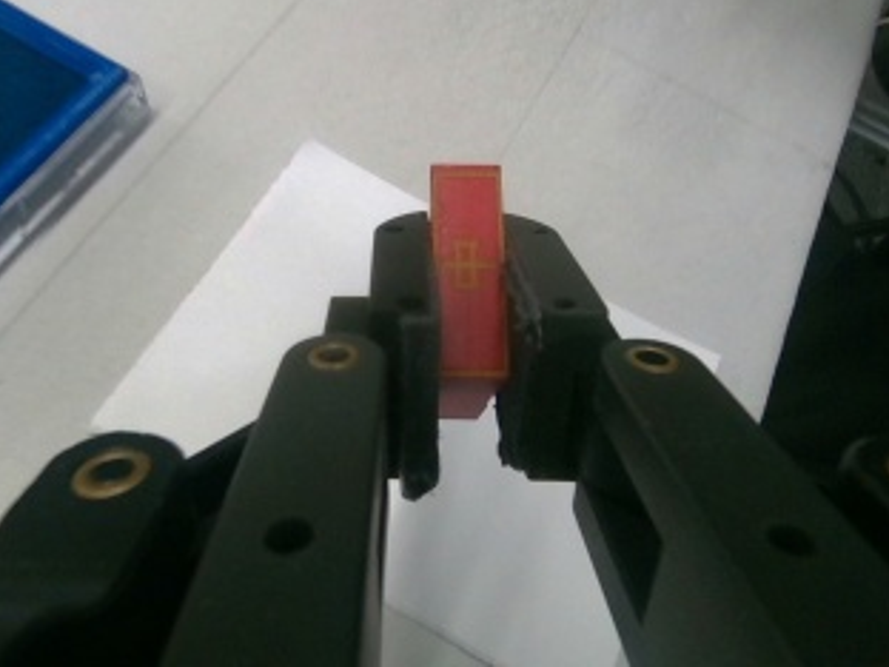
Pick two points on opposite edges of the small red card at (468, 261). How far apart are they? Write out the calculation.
True size ≈ 4.4 cm
Edges: (465, 165), (473, 416)
Apparent size = √((473 − 465)² + (416 − 165)²) = 251 px
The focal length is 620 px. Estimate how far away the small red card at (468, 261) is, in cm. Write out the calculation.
Distance = focal length × true size ÷ apparent size = 620 × 4.4 ÷ 251 = 10.9 cm
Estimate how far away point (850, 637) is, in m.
0.045
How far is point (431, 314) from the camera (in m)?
0.085
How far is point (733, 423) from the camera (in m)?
0.068
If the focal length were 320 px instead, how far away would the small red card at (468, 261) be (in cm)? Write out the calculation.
Distance = focal length × true size ÷ apparent size = 320 × 4.4 ÷ 251 = 5.6 cm
